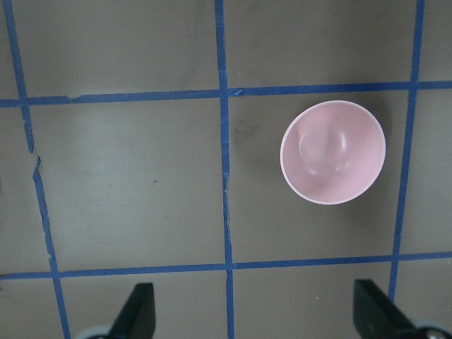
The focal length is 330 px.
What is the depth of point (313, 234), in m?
0.450
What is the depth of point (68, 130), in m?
0.405
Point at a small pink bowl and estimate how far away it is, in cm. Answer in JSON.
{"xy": [333, 146], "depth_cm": 41.8}
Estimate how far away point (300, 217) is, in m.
0.443
